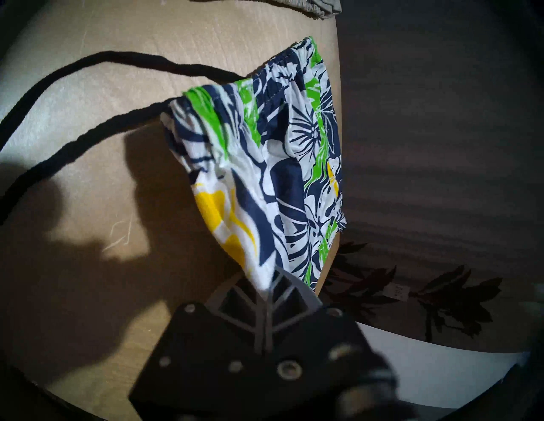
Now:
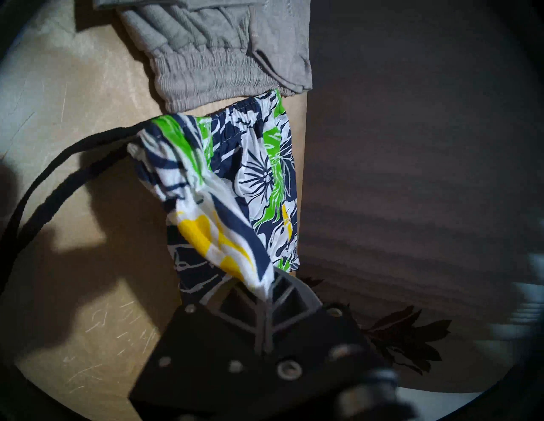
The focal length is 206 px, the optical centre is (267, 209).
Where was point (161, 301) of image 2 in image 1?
[201, 224]
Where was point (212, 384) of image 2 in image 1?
on the gripper
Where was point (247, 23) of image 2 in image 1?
out of view
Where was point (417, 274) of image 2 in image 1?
[467, 230]
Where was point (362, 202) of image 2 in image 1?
[405, 153]
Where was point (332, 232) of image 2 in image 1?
[374, 191]
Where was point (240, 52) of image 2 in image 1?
out of view
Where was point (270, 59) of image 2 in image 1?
out of view
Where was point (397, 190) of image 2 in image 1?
[443, 136]
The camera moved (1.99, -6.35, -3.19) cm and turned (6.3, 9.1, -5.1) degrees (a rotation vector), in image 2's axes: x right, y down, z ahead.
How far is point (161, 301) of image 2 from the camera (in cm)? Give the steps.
Match in image 1: (201, 224)
Lens distortion: too large to triangulate
Depth by eye ≈ 18.5 cm
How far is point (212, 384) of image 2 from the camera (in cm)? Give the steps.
Match in image 1: it moves with the camera, so can't triangulate
Depth by eye ≈ 4.7 cm
